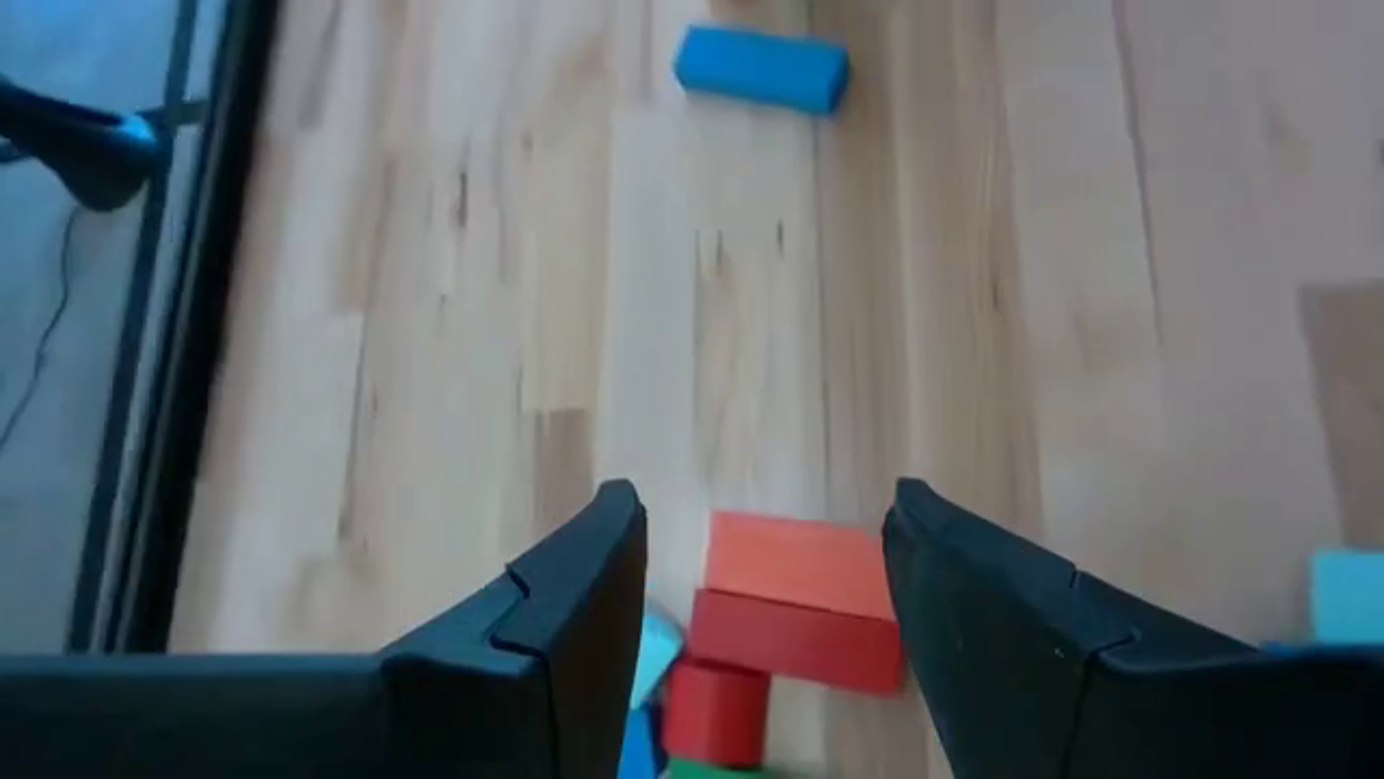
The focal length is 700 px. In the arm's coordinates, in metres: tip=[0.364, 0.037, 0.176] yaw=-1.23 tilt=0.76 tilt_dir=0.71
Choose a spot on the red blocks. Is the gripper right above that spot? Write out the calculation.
Red blocks: pixel (799, 596)
Where the gripper would land: (865, 590)
Offset right in the picture ≈ -0.023 m
Offset up in the picture ≈ -0.001 m
Picture right, in the arm's axes = (cos(yaw), sin(yaw)) = (cos(-1.23), sin(-1.23)) = (0.334, -0.942)
Picture up, in the arm's axes = (-sin(yaw), cos(yaw)) = (0.942, 0.334)
Move = offset right × picture right + offset up × picture up = -0.023 × (0.334, -0.942) + (-0.001) × (0.942, 0.334) = (-0.009, 0.021) m
Goal = tip + move = (0.364, 0.037) + (-0.009, 0.021) = (0.355, 0.058) m
Length of the move = √((-0.009)² + 0.021²) = 0.023 m
Lined up (within 0.02 m)? 0.023 ≥ 0.02, so no
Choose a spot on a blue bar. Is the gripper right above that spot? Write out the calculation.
Blue bar: pixel (760, 68)
Where the gripper would land: (865, 590)
Offset right in the picture ≈ -0.025 m
Offset up in the picture ≈ 0.217 m
Picture right, in the arm's axes = (cos(yaw), sin(yaw)) = (cos(-1.23), sin(-1.23)) = (0.334, -0.942)
Picture up, in the arm's axes = (-sin(yaw), cos(yaw)) = (0.942, 0.334)
Move = offset right × picture right + offset up × picture up = -0.025 × (0.334, -0.942) + 0.217 × (0.942, 0.334) = (0.196, 0.096) m
Goal = tip + move = (0.364, 0.037) + (0.196, 0.096) = (0.560, 0.133) m
Length of the move = √(0.196² + 0.096²) = 0.218 m
Lined up (within 0.02 m)? 0.218 ≥ 0.02, so no
